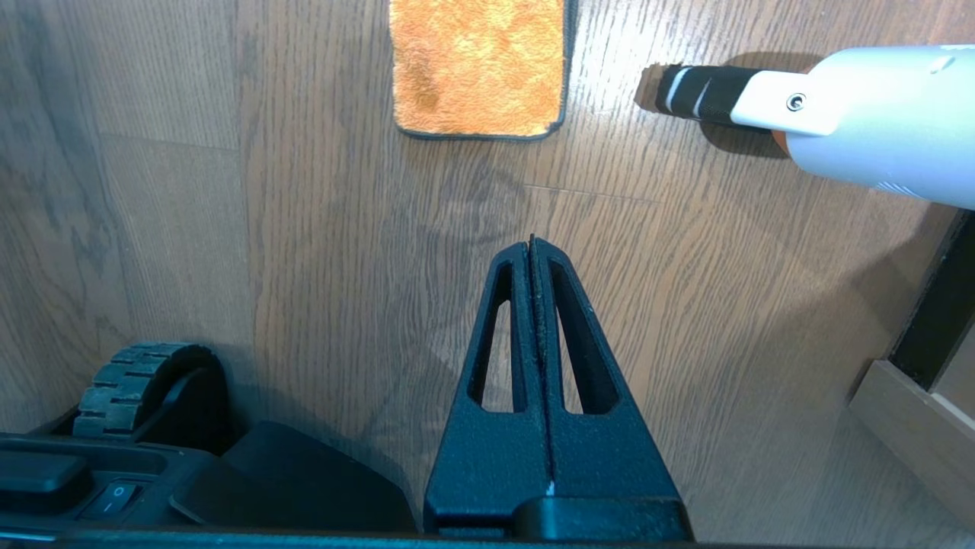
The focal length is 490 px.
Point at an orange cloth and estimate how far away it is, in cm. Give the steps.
Position in the image: (478, 77)
Opposite edges: (394, 68), (563, 68)
Apparent size = 563 - 394 = 169 px
True size ≈ 13.5 cm
Distance = focal length × true size / apparent size = 490 × 13.5 / 169 = 39.1 cm
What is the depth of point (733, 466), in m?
0.532
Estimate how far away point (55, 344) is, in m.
0.518
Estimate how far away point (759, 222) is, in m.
0.434
